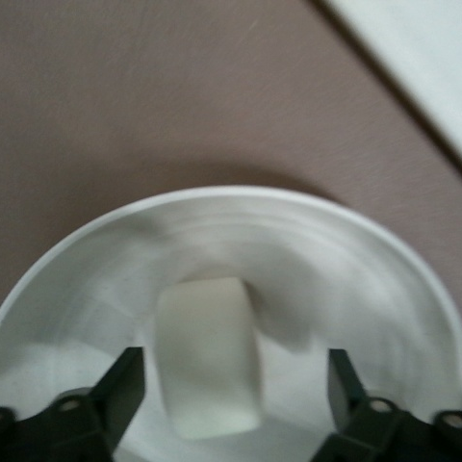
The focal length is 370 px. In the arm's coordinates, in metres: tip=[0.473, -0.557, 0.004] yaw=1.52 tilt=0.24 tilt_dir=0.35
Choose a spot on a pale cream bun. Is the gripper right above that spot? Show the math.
Pale cream bun: pixel (209, 357)
Going straight down, the gripper lands at: (235, 376)
Offset right in the image ~ -0.009 m
Offset up in the image ~ 0.025 m
Image right, in the arm's axes = (cos(yaw), sin(yaw)) = (cos(1.52), sin(1.52)) = (0.051, 0.999)
Image up, in the arm's axes = (-sin(yaw), cos(yaw)) = (-0.999, 0.051)
Move = offset right * image right + offset up * image up = -0.009 * (0.051, 0.999) + 0.025 * (-0.999, 0.051) = (-0.025, -0.008) m
Target = tip + move = (0.473, -0.557) + (-0.025, -0.008) = (0.448, -0.565) m
Distance to move = sqrt((-0.025)**2 + (-0.008)**2) = 0.026 m
Lined up (within 0.02 m)? 0.026 >= 0.02, so no
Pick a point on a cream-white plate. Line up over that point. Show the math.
Cream-white plate: pixel (64, 265)
Going straight down, the gripper lands at: (235, 376)
Offset right in the image ~ -0.065 m
Offset up in the image ~ 0.056 m
Image right, in the arm's axes = (cos(yaw), sin(yaw)) = (cos(1.52), sin(1.52)) = (0.051, 0.999)
Image up, in the arm's axes = (-sin(yaw), cos(yaw)) = (-0.999, 0.051)
Move = offset right * image right + offset up * image up = -0.065 * (0.051, 0.999) + 0.056 * (-0.999, 0.051) = (-0.059, -0.062) m
Target = tip + move = (0.473, -0.557) + (-0.059, -0.062) = (0.414, -0.619) m
Distance to move = sqrt((-0.059)**2 + (-0.062)**2) = 0.086 m
Lined up before the move (within 0.02 m)? 0.086 >= 0.02, so no
